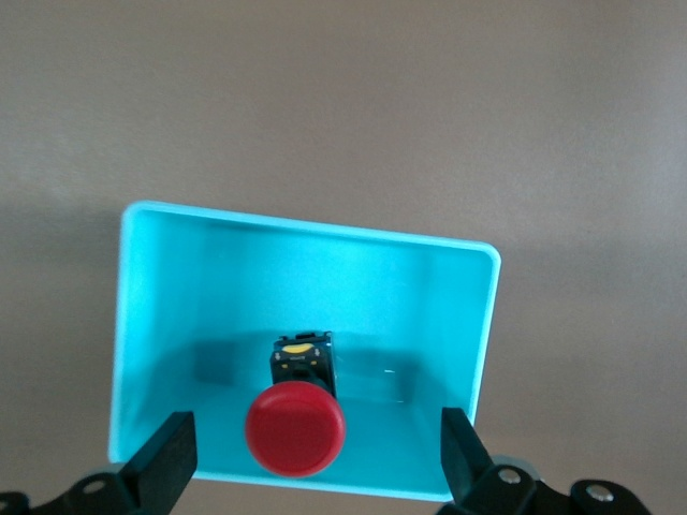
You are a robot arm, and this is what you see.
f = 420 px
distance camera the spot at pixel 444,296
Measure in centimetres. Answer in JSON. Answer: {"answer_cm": 20.6}
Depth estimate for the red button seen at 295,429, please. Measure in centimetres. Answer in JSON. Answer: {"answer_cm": 15.5}
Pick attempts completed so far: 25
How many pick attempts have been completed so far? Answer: 25 pick attempts
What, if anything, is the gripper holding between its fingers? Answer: The gripper isn't holding anything between its fingers.
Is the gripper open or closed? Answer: It is open
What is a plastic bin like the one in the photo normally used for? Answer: Holding or storing things
